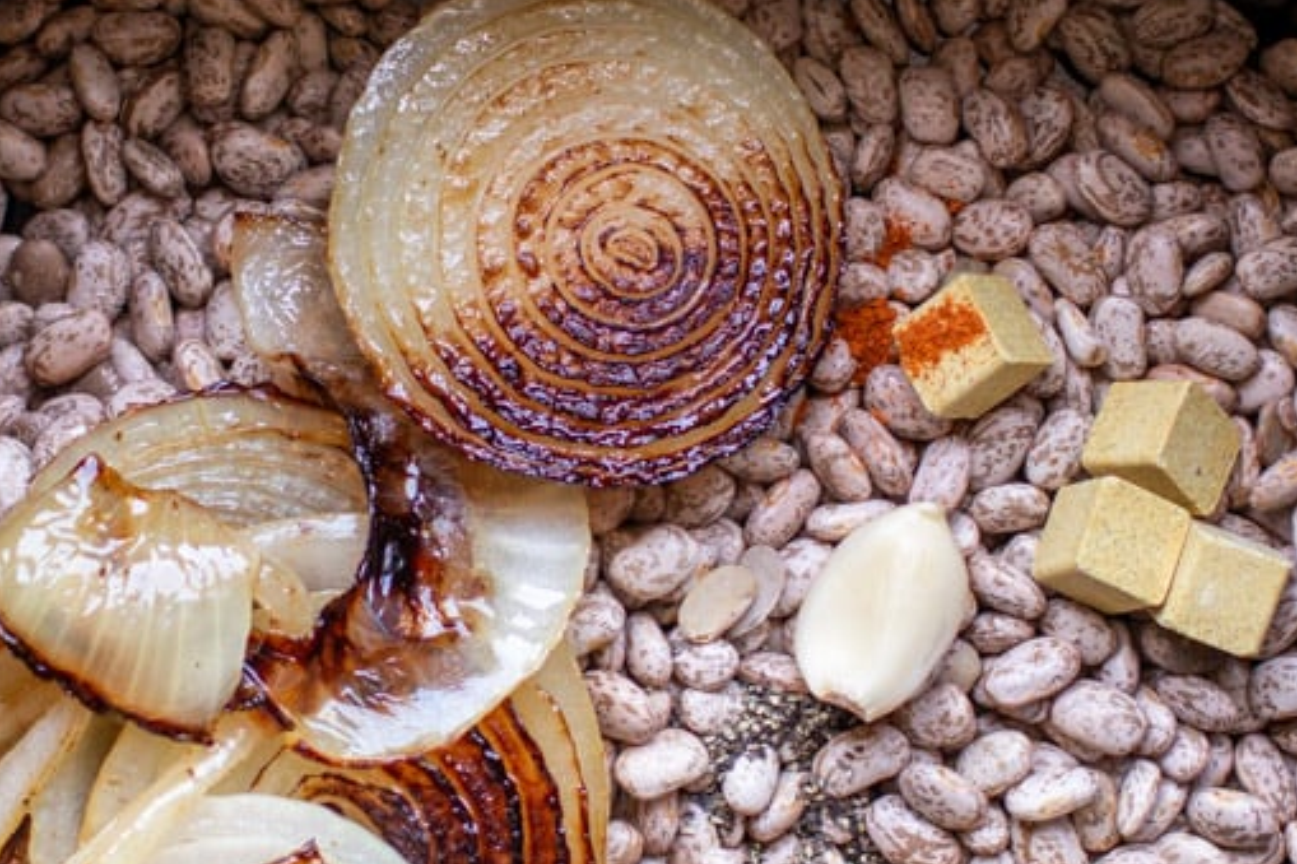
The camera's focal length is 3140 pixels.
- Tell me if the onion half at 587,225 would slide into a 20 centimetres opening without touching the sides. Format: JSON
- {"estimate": true}
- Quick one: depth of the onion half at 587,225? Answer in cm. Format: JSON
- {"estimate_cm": 42.0}
